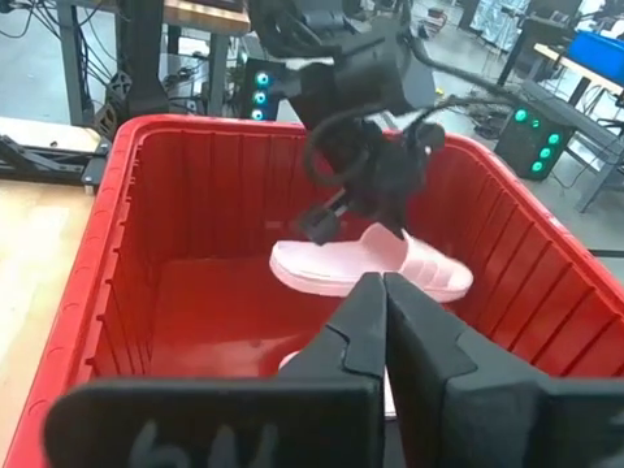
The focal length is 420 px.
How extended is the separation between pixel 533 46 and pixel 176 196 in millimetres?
4559

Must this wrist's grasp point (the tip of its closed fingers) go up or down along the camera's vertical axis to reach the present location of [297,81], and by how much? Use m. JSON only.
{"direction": "up", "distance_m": 0.160}

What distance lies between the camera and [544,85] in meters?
3.89

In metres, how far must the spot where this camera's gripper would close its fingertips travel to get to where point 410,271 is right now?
0.36

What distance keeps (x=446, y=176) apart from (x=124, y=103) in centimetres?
46.9

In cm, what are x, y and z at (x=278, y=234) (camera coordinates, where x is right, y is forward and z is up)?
(-4.5, 59.8, -0.1)

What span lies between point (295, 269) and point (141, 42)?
388 mm

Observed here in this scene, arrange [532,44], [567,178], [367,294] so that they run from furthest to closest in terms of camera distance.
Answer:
1. [532,44]
2. [567,178]
3. [367,294]

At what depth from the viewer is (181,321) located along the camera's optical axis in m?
0.51

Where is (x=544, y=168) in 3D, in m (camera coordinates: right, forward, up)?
(1.946, 3.413, 0.551)

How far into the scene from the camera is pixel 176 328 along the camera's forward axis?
0.50 m

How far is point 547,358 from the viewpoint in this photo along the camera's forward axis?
423mm

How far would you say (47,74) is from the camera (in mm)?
2884

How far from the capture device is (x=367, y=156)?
1.347 feet

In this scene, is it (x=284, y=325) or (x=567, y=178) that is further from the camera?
(x=567, y=178)

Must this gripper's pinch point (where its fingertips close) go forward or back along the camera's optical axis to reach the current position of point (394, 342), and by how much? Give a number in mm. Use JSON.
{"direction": "back", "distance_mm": 19}

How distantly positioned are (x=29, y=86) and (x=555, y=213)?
364.9cm

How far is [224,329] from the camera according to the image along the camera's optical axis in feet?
1.68

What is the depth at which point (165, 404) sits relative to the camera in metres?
0.04

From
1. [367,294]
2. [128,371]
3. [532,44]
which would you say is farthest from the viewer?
[532,44]

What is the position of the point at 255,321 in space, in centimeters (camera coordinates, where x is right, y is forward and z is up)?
(-6.9, 53.0, -10.9)

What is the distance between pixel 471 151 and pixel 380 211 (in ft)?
0.63

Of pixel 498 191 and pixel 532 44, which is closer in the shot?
pixel 498 191

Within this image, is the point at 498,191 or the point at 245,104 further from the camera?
the point at 245,104

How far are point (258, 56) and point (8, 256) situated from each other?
232.8 cm

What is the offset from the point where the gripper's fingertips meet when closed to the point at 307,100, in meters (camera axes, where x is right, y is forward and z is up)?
(-0.021, 0.284, 0.141)

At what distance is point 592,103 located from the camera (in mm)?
3551
